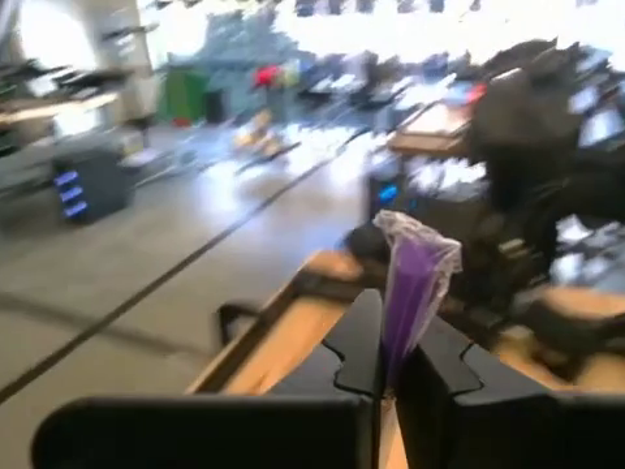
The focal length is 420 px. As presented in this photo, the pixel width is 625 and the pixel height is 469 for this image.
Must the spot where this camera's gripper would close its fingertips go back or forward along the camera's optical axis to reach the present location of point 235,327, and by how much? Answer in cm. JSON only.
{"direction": "forward", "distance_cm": 63.8}

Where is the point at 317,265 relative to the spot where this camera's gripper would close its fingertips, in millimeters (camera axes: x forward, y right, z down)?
(798, -7, 45)

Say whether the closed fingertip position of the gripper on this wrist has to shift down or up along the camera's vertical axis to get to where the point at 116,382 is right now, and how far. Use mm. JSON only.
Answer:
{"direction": "down", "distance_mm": 623}

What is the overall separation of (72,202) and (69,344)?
172.6cm

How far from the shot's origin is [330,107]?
15.403 ft

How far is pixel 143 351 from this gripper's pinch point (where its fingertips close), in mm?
2195

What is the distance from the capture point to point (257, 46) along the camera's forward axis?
4.787 metres

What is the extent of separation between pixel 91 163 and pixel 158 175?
1162 mm

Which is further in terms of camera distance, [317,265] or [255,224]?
[255,224]

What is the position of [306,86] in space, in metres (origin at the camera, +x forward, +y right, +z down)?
(4.726, -0.056, -1.646)

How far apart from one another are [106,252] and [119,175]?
0.885m

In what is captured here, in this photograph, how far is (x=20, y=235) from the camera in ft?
11.260

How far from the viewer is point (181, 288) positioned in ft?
8.429

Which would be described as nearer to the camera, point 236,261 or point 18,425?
point 18,425

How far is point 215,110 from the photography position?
521.2cm

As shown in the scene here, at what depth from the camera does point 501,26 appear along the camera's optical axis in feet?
12.149

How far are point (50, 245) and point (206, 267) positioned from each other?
132.6 cm

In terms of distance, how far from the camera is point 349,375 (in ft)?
0.206

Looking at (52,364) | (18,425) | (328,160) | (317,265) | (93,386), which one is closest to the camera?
(317,265)

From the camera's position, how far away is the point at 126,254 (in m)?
3.039

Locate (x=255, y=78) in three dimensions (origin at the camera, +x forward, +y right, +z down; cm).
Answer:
(492.6, -64.1, -179.1)

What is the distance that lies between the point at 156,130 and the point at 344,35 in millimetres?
2499

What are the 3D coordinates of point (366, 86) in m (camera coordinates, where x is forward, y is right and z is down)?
(4.455, 0.581, -1.570)

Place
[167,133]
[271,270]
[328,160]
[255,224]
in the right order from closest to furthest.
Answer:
1. [271,270]
2. [255,224]
3. [328,160]
4. [167,133]

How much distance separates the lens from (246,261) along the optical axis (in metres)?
2.848

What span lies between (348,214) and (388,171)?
2.248 feet

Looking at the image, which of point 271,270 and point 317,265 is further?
point 271,270
